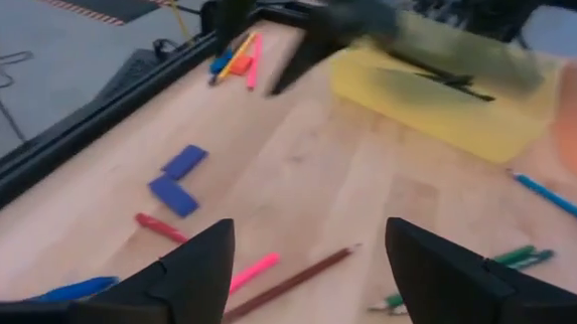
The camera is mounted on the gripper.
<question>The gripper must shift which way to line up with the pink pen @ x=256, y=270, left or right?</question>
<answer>left</answer>
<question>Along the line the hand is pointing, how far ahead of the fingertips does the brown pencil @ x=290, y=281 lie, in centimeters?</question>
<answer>11.3 centimeters</answer>
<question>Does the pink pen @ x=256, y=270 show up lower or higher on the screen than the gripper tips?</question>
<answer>lower</answer>
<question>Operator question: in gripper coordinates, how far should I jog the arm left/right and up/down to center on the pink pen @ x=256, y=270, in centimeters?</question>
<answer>3.1 centimeters left / 9.8 centimeters down</answer>
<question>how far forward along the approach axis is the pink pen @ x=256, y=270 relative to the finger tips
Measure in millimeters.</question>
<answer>117 millimeters</answer>
